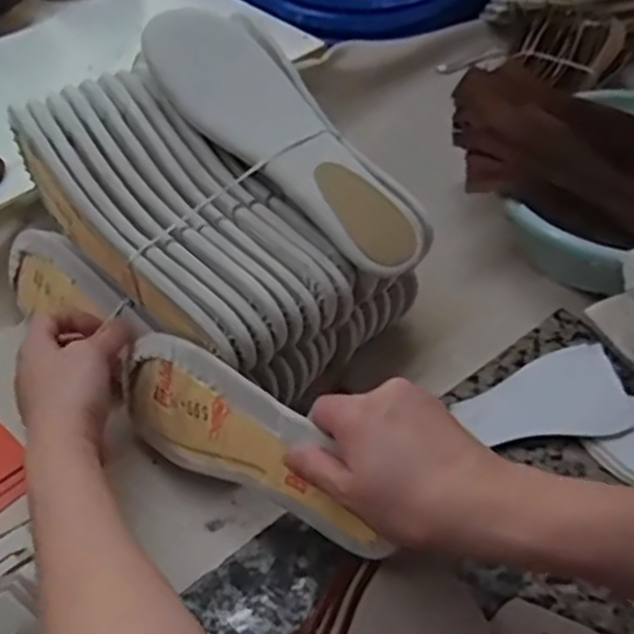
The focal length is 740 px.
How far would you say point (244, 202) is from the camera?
0.502 metres

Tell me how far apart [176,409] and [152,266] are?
0.306 feet

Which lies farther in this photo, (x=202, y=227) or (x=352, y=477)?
(x=202, y=227)

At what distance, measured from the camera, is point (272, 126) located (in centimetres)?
50.8

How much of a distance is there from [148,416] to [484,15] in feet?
2.005

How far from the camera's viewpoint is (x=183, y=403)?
467mm

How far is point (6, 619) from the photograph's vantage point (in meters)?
0.365

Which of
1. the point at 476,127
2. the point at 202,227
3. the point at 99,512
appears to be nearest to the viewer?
the point at 99,512

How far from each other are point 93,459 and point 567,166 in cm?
41.8

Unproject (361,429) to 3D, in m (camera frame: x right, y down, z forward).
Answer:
(0.021, 0.057, 0.374)

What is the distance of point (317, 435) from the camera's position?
41.7cm

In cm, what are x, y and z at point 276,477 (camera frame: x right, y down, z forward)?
(-2.4, 9.6, 43.5)

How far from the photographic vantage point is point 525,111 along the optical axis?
0.602 metres

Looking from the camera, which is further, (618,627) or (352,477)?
(618,627)

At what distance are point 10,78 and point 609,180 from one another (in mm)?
521

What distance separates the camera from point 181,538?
46.9 centimetres

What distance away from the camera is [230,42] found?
521mm

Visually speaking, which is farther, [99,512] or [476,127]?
[476,127]

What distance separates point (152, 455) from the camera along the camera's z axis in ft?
1.668

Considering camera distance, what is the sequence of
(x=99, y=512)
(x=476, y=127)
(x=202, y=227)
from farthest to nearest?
(x=476, y=127) → (x=202, y=227) → (x=99, y=512)

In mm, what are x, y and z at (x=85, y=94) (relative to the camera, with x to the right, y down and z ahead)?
(-156, -148, 496)

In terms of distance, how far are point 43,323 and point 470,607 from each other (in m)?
0.321

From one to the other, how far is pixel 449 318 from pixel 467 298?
0.087ft
